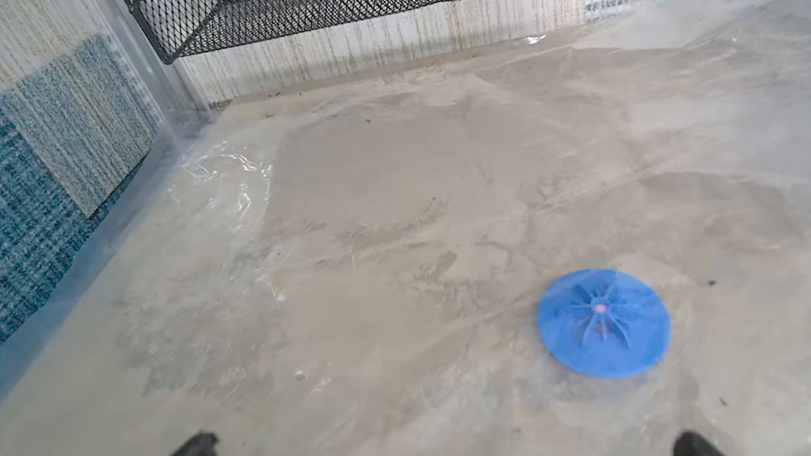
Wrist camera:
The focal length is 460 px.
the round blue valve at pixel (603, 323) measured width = 0.051 meters
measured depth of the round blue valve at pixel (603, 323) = 0.189 meters
